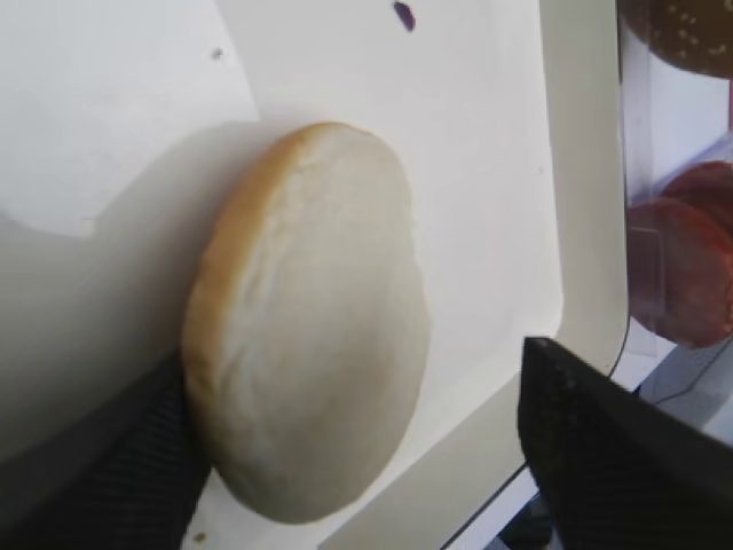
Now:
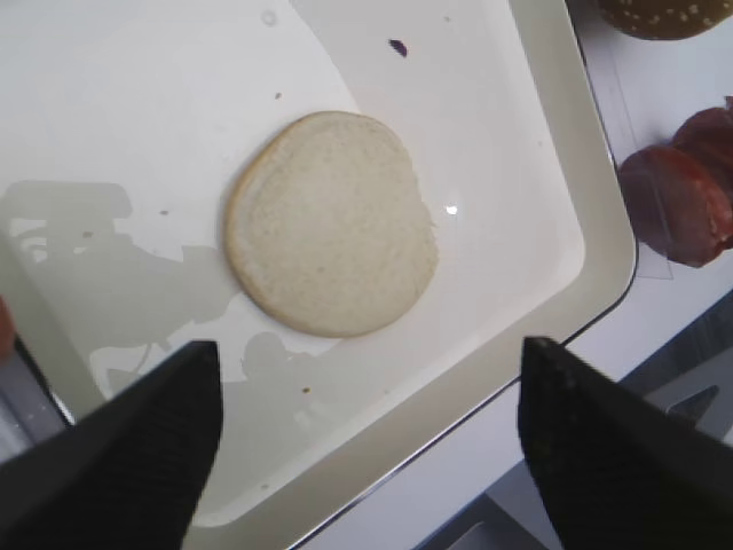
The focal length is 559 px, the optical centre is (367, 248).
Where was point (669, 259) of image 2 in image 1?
[657, 335]
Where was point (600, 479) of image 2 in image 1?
on the gripper
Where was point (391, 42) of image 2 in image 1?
[396, 6]
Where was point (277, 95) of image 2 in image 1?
[216, 53]
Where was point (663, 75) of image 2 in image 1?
[659, 111]
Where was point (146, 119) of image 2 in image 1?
out of view
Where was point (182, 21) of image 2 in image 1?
out of view
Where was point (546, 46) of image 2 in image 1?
[576, 54]
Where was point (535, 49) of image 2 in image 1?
[559, 56]
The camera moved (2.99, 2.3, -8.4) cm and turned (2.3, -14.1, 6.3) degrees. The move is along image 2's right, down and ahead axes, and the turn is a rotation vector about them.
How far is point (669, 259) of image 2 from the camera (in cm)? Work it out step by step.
Match in image 1: (657, 335)
Lens distortion: small
Without the rotation = (657, 335) rotated by (-2.3, 14.1, -6.3) degrees = (876, 330)
Shift in x = 876 − 669 = 207 px
Pixels from centre = 876 − 367 = 509 px
Depth = (focal length × move right − pixels from centre × move ahead) ÷ shift = (559 × 2.99 − 509 × (-8.4)) ÷ 207 = (1671.41 − (-4275.6)) ÷ 207 = 5947.01 ÷ 207 = 28.7 cm
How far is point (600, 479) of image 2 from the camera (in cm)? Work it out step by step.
Match in image 1: it moves with the camera, so can't triangulate
Depth ≈ 8.5 cm
